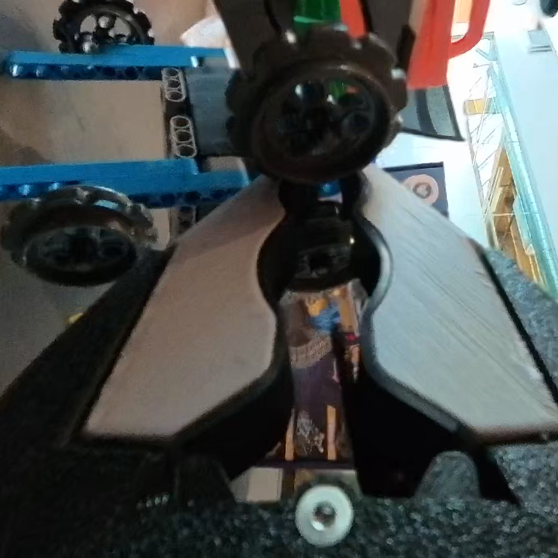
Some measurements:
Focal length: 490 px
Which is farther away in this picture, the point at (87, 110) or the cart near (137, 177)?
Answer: The point at (87, 110)
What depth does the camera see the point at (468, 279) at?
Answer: 3.4 in
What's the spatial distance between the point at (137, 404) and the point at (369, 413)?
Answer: 1.3 in
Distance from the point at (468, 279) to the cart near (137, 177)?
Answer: 4.5 in
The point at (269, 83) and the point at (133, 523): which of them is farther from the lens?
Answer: The point at (269, 83)
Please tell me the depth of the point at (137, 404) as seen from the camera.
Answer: 2.9 in
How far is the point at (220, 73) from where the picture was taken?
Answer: 7.6 in
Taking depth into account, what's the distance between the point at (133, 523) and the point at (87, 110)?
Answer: 8.9 in
